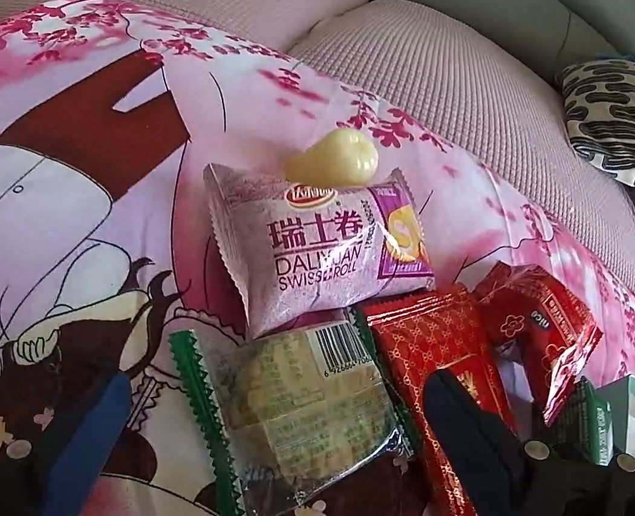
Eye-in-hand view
- Which one is more distant from the lens: pixel (198, 329) or the crumpled red wrapper @ (542, 325)?
- The crumpled red wrapper @ (542, 325)
- Is pixel (390, 380) farther from the camera than pixel (75, 447), or is it the other way around?
- Pixel (390, 380)
- What's the camera depth reading for pixel (486, 497)? No need to be exact. Say it as you would aloud.
- Seven centimetres
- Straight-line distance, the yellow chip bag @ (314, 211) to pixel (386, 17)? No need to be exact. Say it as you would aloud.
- Yellow chip bag not found
- Where in the image can you see a purple Swiss roll pack?
- (319, 247)
